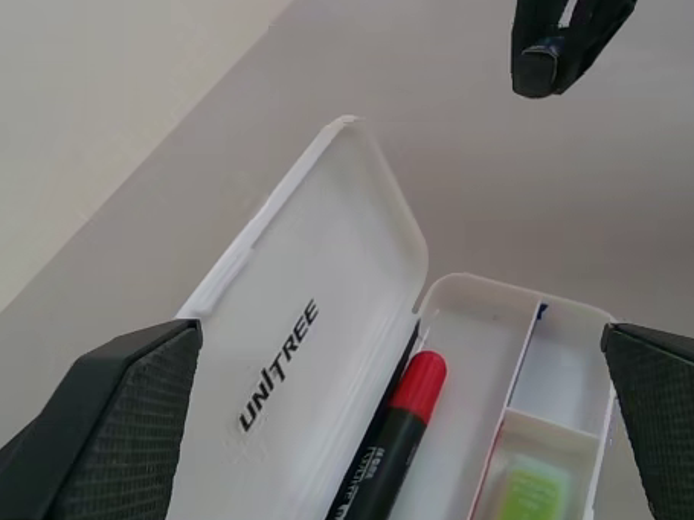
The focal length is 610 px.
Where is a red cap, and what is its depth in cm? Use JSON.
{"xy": [424, 375], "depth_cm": 24.8}
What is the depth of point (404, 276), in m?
0.257
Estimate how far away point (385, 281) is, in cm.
24.3
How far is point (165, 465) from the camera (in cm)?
8.4
